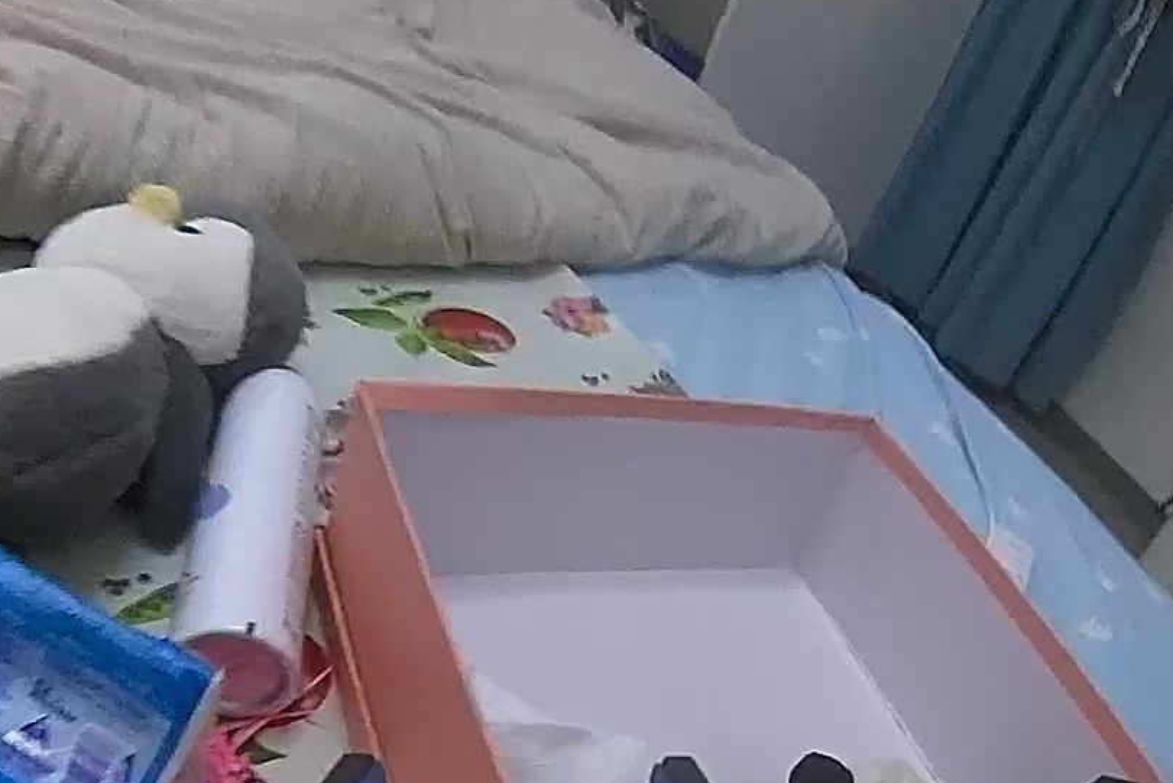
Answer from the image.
(1) If this photo were placed immediately to the left of another photo, would the white roll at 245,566 be closer to the join than to this photo's outer edge?
Solution: No.
(2) From the camera's view, would pushing the white roll on its right side make it slide toward the blue packet at 60,709?
Solution: Yes.
(3) Measuring distance in pixels from the image's bottom edge, which of the white roll or the grey penguin plush is farther?
Solution: The grey penguin plush.
(4) Suppose you tipped the photo onto its side so its top edge faced right. Which of the grey penguin plush or the white roll would sit nearer the right edge?
Solution: The grey penguin plush.
(5) Should a person facing the camera turn left to look at the grey penguin plush?
Solution: No.
(6) Relative to the grey penguin plush, is the camera's pointing error a leftward one?
Solution: No.
